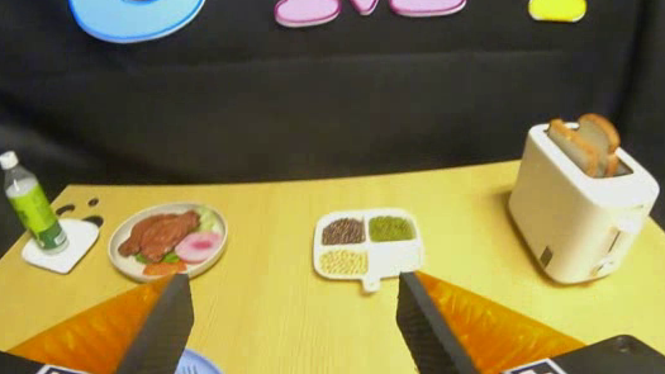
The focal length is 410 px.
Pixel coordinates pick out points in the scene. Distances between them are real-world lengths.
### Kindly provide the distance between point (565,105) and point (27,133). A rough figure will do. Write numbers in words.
one hundred twenty-two centimetres

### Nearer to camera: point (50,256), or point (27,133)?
point (50,256)

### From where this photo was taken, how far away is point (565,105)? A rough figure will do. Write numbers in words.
seventy-nine centimetres

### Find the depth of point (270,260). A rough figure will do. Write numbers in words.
sixty-two centimetres

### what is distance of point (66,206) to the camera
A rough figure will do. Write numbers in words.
seventy-six centimetres

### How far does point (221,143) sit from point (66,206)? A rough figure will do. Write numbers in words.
thirty-eight centimetres

